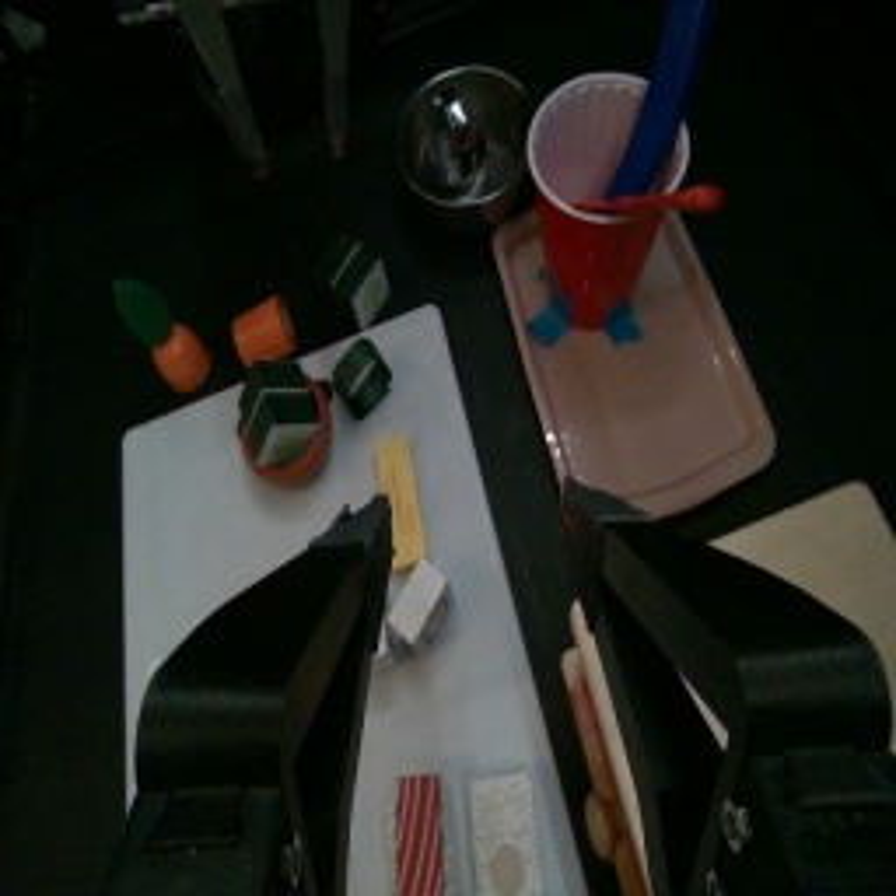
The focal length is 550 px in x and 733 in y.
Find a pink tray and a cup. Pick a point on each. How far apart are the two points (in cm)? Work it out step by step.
Pink tray: pixel (673, 418), depth ≈ 39.0 cm
Cup: pixel (579, 134), depth ≈ 37.1 cm
Offset across the image ≈ 16.0 cm
Depth offset = 39.0 - 37.1 = 1.9 cm
Total distance = sqrt(offset across the image^2 + depth offset^2) = sqrt(16.0^2 + 1.9^2) = 16.1 cm
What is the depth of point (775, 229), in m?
0.44
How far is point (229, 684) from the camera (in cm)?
7.3
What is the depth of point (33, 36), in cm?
52.9
